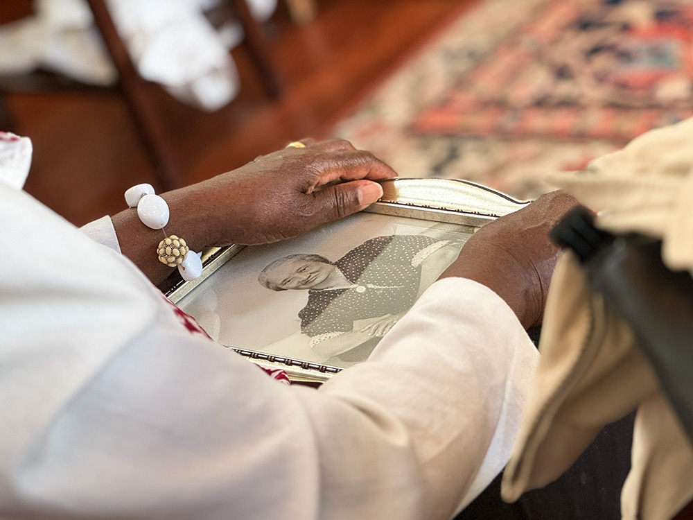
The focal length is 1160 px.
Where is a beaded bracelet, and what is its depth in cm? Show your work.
Position in the image: (158, 221)
Edge pixels: (134, 186), (195, 278)
Apparent size = √((195 - 134)² + (278 - 186)²) = 110 px
True size ≈ 7.9 cm
Distance from the camera = focal length × true size / apparent size = 1160 × 7.9 / 110 = 83.3 cm
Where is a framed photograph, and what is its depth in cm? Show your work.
Position in the image: (339, 279)
Edge pixels: (211, 334), (522, 201)
Apparent size = √((522 - 211)² + (334 - 201)²) = 338 px
True size ≈ 23.6 cm
Distance from the camera = focal length × true size / apparent size = 1160 × 23.6 / 338 = 81.0 cm
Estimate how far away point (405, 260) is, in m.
0.80
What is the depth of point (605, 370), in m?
0.55
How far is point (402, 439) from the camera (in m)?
0.64
